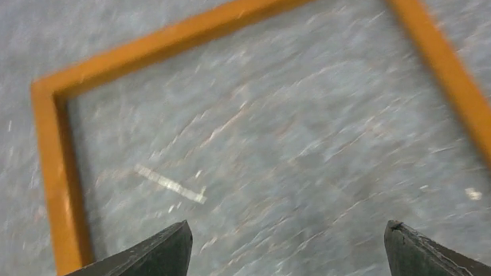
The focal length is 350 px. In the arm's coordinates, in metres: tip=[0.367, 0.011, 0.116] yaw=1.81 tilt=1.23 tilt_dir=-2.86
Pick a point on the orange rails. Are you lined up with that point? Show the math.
Orange rails: at (53, 172)
Where the gripper would land, going straight down: (306, 262)
Error right in the picture ≈ -0.201 m
Error up in the picture ≈ 0.072 m
Picture right, in the arm's axes = (cos(yaw), sin(yaw)) = (cos(1.81), sin(1.81)) = (-0.237, 0.972)
Picture up, in the arm's axes = (-sin(yaw), cos(yaw)) = (-0.972, -0.237)
Move = error right × picture right + error up × picture up = -0.201 × (-0.237, 0.972) + 0.072 × (-0.972, -0.237) = (-0.022, -0.212) m
New position = tip + move = (0.367, 0.011) + (-0.022, -0.212) = (0.345, -0.201) m
Length of the move = √((-0.022)² + (-0.212)²) = 0.213 m
Lined up (within 0.02 m)? 0.213 ≥ 0.02, so no
